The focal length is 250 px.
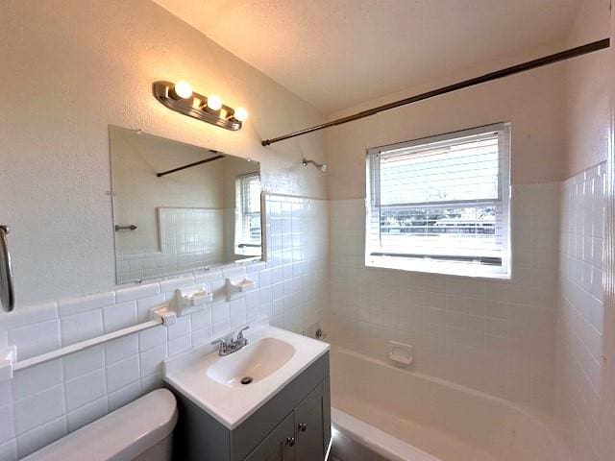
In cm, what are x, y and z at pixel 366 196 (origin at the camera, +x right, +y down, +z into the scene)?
(48, -28, 208)

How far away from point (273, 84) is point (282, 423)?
1.90m

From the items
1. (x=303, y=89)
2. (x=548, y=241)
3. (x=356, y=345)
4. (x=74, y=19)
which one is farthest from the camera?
(x=356, y=345)

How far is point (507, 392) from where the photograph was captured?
1.62 meters

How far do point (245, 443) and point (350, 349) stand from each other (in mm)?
1471

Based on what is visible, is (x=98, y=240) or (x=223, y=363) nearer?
(x=98, y=240)

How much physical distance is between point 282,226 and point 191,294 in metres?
0.77

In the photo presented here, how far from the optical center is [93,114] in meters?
0.93

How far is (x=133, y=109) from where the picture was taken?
104cm

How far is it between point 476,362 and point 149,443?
74.0 inches

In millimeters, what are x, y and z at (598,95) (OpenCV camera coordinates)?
(1160, -539, 1016)

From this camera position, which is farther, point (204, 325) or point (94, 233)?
point (204, 325)

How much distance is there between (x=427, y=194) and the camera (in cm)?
188

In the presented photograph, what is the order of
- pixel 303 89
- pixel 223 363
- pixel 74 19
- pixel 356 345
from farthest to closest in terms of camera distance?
pixel 356 345 → pixel 303 89 → pixel 223 363 → pixel 74 19

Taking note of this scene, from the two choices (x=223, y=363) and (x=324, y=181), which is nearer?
(x=223, y=363)

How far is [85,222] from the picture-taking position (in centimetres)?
91

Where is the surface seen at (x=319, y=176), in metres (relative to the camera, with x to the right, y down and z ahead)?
(0.10, -0.46, 2.15)

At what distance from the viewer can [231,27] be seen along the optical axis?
4.11ft

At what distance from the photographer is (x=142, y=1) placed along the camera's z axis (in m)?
1.06

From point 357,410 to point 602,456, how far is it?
166 cm

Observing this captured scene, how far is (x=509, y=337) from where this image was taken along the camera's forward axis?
1.60 meters

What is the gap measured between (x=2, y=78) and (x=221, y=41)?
93 centimetres

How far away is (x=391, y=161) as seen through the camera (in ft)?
6.62
